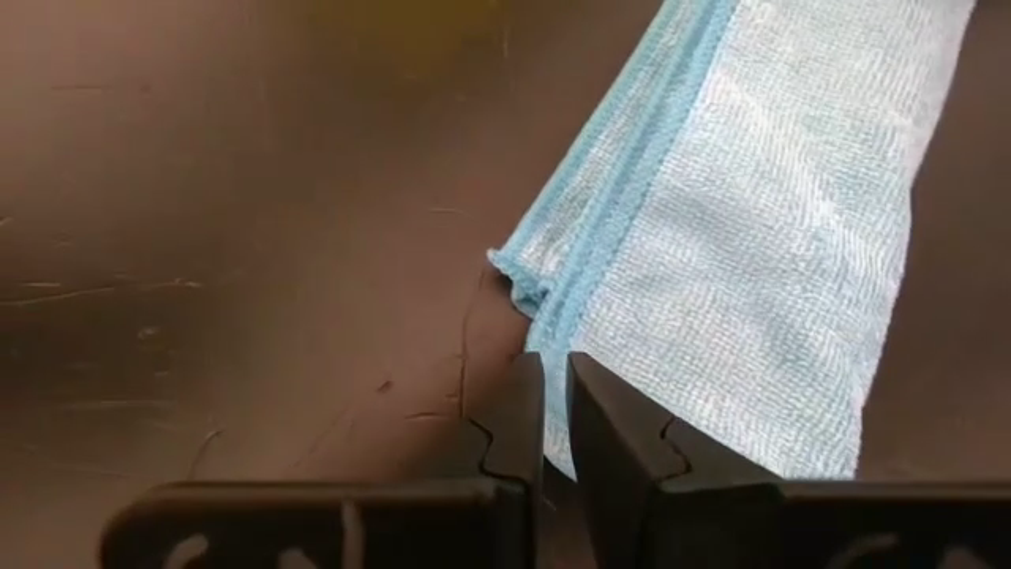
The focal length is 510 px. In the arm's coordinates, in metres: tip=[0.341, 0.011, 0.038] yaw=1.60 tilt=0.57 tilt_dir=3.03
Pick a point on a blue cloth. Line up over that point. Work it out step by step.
Blue cloth: at (700, 260)
Spot straight below the gripper: (527, 385)
Gap right in the image ≈ 0.052 m
Gap up in the image ≈ 0.038 m
Image right, in the arm's axes = (cos(yaw), sin(yaw)) = (cos(1.60), sin(1.60)) = (-0.029, 1.000)
Image up, in the arm's axes = (-sin(yaw), cos(yaw)) = (-1.000, -0.029)
Move = gap right × image right + gap up × image up = 0.052 × (-0.029, 1.000) + 0.038 × (-1.000, -0.029) = (-0.040, 0.051) m
New position = tip + move = (0.341, 0.011) + (-0.040, 0.051) = (0.301, 0.062) m
Length of the move = √((-0.040)² + 0.051²) = 0.065 m
Lined up before moving (within 0.02 m)? 0.065 ≥ 0.02, so no
